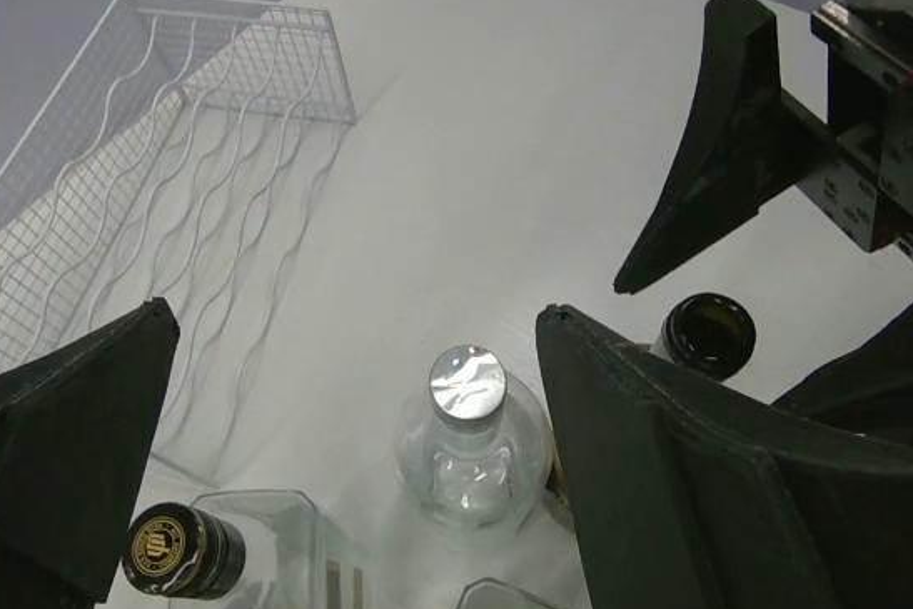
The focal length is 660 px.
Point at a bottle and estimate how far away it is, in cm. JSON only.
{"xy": [474, 446], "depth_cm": 30.6}
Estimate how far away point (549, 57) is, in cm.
68.2
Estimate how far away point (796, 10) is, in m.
0.68
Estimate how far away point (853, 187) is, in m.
0.21
